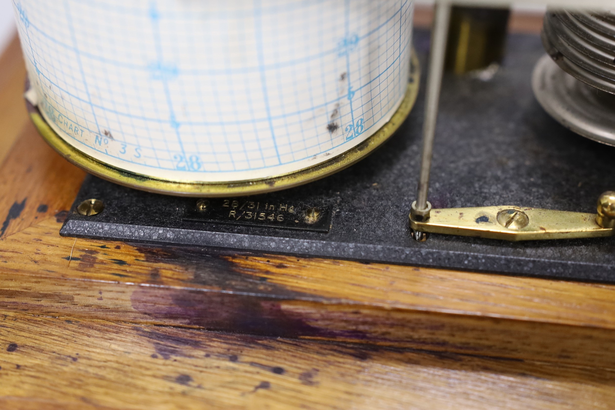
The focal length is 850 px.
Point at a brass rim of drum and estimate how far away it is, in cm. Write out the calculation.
Position in the image: (235, 185)
Endpoints: (57, 152), (398, 127)
Apparent span = sqrt((398 - 57)^2 + (152 - 127)^2) = 342 px
Actual span: about 8.3 cm
Distance = focal length * actual span / apparent span = 850 * 8.3 / 342 = 20.6 cm
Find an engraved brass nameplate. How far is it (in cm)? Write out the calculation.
Position in the image: (262, 214)
Endpoints: (187, 212), (329, 218)
Apparent span = sqrt((329 - 187)^2 + (218 - 212)^2) = 142 px
Actual span: about 3.6 cm
Distance = focal length * actual span / apparent span = 850 * 3.6 / 142 = 21.5 cm
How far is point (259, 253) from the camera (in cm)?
21.1
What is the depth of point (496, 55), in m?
0.27
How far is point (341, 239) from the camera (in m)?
0.21
